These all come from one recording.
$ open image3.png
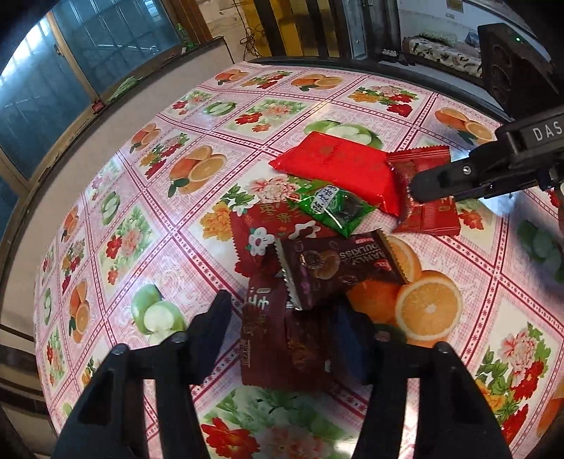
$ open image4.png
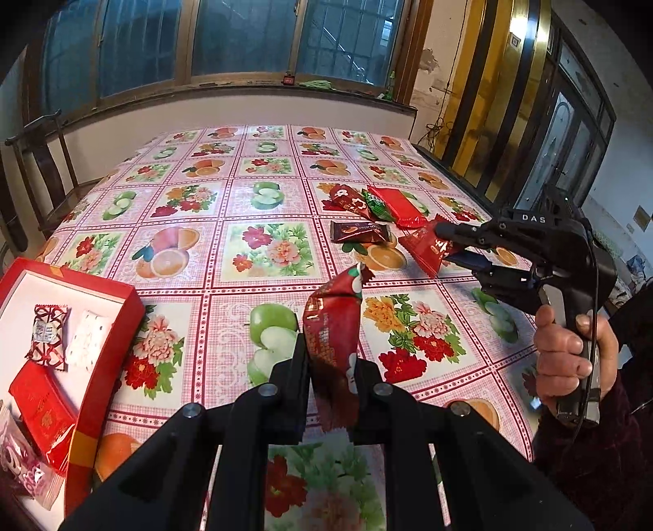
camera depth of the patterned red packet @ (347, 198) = 0.347 meters
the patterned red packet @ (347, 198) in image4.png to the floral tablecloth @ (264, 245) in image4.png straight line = 0.148 meters
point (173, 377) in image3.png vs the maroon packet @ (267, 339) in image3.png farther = the maroon packet @ (267, 339) in image3.png
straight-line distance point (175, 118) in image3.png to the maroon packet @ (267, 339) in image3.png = 0.395 meters
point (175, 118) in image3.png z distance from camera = 0.321 meters
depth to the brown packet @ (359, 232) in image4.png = 0.293 meters
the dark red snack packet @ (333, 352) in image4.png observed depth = 0.084 meters
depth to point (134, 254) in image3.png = 0.171 meters
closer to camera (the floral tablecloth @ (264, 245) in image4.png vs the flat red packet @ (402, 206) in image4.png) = the floral tablecloth
